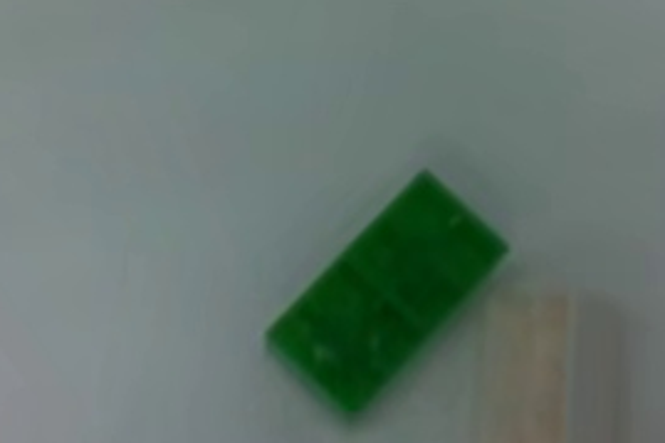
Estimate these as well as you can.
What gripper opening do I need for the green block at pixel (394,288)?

~16 mm

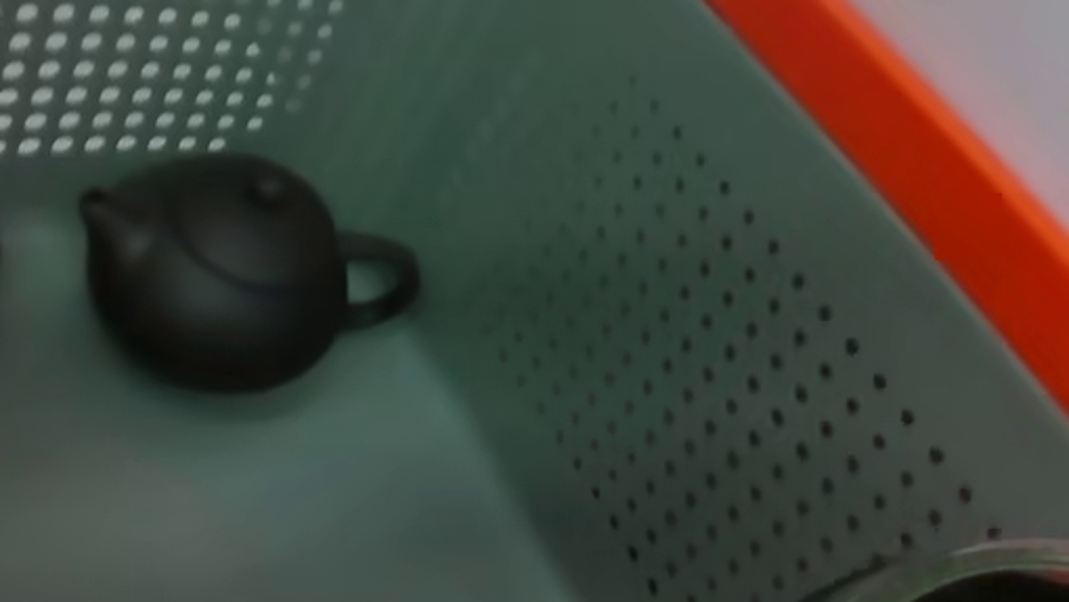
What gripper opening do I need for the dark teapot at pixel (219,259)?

~74 mm

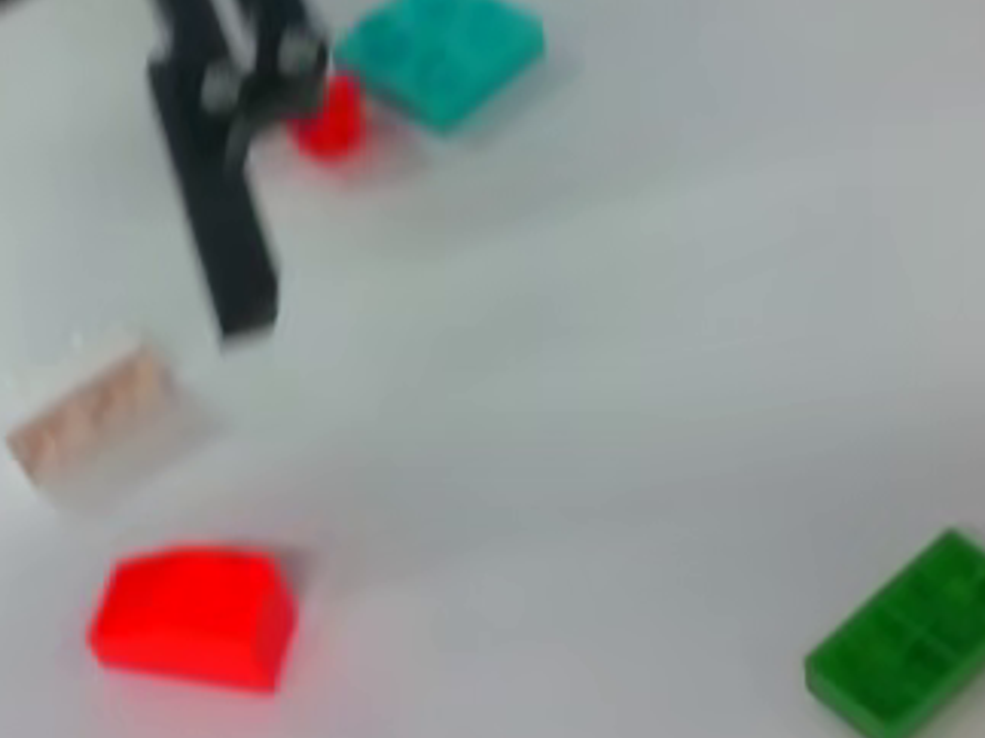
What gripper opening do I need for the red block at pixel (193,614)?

~21 mm

